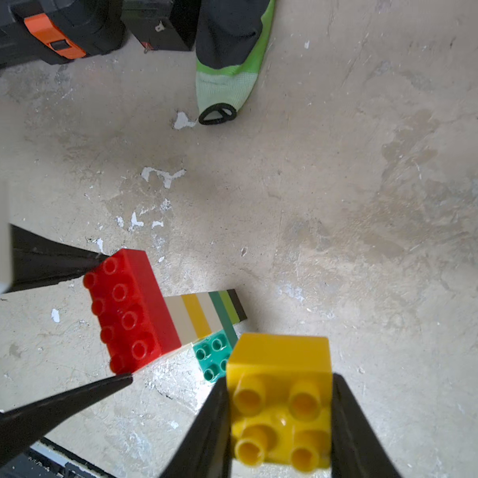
[request] Which is it for the yellow brick seen at <279, 367> to reach the red lego brick seen at <138, 332>: farther from the camera, or closer to it?
[reply] Farther.
[request] relative to the red lego brick seen at <138, 332>, is the yellow brick seen at <279, 367> left or right in the picture?
[reply] Right.
